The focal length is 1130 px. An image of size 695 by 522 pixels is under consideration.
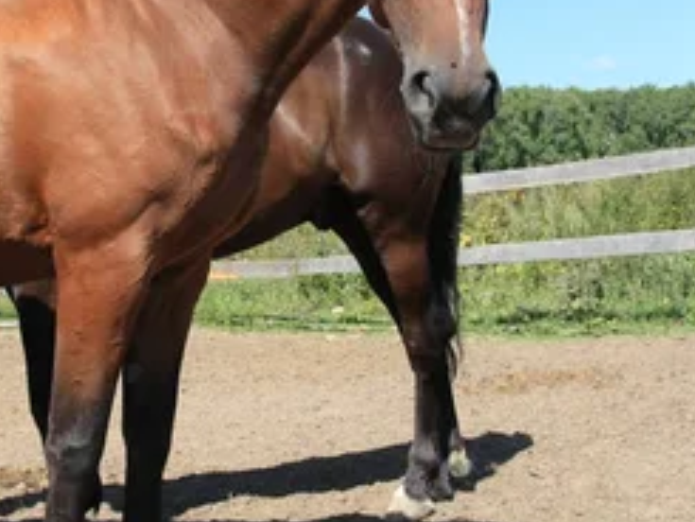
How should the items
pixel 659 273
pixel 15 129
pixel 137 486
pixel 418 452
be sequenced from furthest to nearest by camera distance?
pixel 659 273
pixel 418 452
pixel 137 486
pixel 15 129

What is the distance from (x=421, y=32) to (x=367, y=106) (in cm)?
285

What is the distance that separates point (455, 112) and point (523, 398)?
216 inches

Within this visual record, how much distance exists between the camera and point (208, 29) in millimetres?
3260

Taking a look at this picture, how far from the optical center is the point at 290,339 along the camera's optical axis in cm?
1247

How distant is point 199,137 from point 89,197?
14.1 inches

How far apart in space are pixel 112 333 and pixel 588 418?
4.46 m

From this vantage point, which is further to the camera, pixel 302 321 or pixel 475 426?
pixel 302 321

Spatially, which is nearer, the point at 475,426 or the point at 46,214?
the point at 46,214

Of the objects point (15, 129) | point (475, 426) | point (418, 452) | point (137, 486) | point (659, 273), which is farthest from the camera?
point (659, 273)

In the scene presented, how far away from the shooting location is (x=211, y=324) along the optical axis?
572 inches

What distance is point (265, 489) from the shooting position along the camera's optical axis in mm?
5928

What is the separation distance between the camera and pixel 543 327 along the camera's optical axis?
11918 millimetres

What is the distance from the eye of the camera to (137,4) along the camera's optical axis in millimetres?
3255

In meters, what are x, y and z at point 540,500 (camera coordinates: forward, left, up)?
(5.33, -0.82, -1.04)

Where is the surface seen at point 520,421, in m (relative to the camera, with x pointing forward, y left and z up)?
(7.22, -1.01, -0.94)

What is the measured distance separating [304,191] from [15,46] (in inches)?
98.6

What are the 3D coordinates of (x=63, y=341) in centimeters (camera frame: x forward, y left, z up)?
(313, 79, -23)

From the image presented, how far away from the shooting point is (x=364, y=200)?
5528 millimetres

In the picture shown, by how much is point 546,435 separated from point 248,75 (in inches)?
158

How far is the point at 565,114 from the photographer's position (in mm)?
35235

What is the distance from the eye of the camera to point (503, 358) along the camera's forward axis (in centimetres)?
1000
